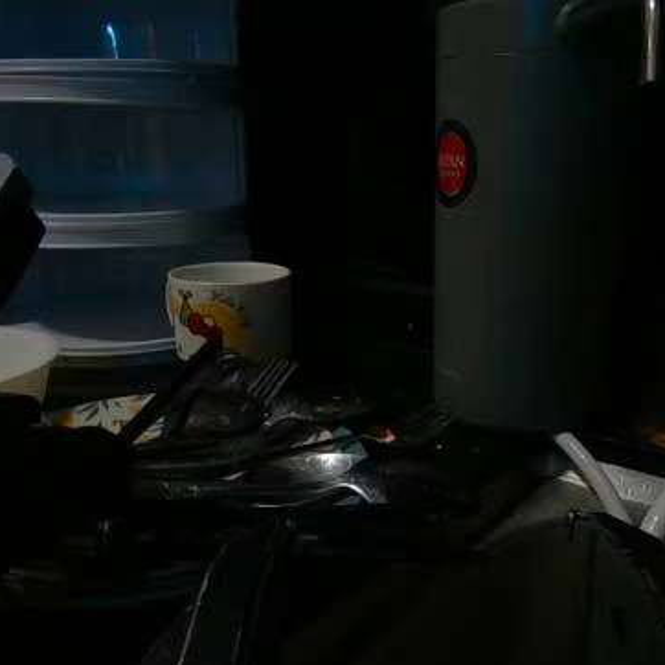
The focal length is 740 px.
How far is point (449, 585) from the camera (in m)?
0.380
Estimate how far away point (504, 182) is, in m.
0.411
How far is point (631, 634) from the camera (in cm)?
8.9
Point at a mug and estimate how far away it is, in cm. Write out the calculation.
Pixel: (239, 302)
Endpoints: (168, 310), (289, 310)
Size in pixels = 289 - 168 = 121 px
Real size ≈ 8.3 cm
Depth = focal length * real size / size in pixels = 740 * 8.3 / 121 = 50.8 cm
